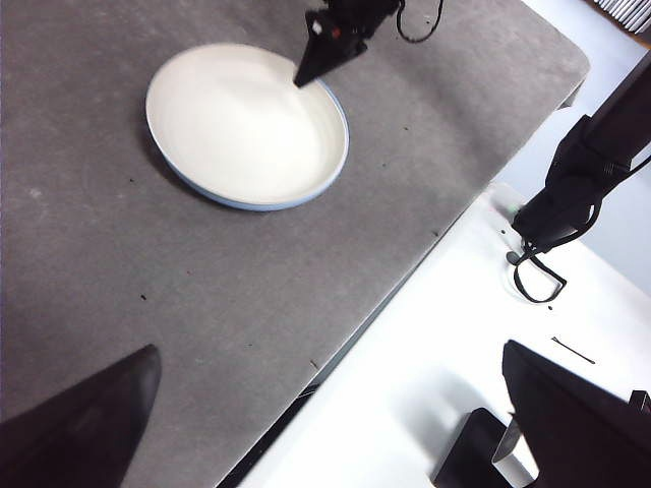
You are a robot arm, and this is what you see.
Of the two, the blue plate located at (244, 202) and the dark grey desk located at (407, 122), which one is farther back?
the dark grey desk
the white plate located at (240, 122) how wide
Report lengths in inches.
about 8.5 inches
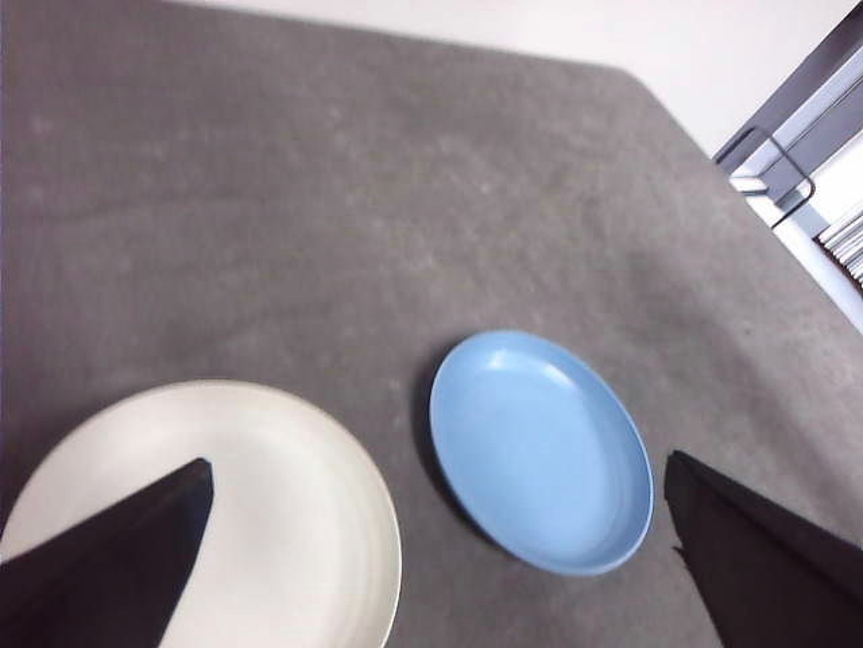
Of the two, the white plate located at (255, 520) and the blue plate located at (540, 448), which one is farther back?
the blue plate
